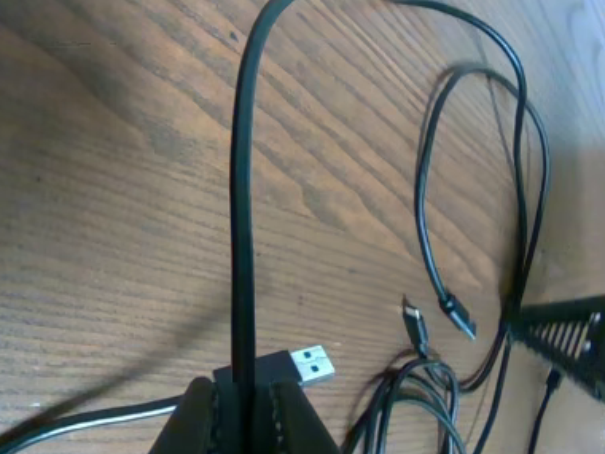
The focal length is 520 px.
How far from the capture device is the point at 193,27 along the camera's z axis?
17.4cm

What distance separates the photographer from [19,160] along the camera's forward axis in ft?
0.438

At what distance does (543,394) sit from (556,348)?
17.0 cm

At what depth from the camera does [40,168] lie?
138mm

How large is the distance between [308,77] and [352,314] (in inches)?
4.60

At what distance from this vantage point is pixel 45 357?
14.3 cm

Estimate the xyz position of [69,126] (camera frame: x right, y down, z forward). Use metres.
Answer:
(-0.068, -0.029, 0.143)

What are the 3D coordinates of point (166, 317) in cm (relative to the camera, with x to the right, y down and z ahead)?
(-4.7, 3.1, 17.5)

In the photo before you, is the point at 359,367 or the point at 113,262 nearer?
the point at 113,262

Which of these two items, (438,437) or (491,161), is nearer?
(438,437)

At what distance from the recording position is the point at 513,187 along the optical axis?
414 mm

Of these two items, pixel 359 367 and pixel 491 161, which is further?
pixel 491 161

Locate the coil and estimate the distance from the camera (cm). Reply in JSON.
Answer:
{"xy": [419, 413], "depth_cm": 32.7}

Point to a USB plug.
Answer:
(301,367)

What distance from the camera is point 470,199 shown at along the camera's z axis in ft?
1.167

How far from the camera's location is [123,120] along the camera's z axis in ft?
0.514

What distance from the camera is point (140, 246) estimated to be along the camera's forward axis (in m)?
0.165

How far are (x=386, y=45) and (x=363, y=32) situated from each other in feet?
0.065

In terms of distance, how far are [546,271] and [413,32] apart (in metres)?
0.299
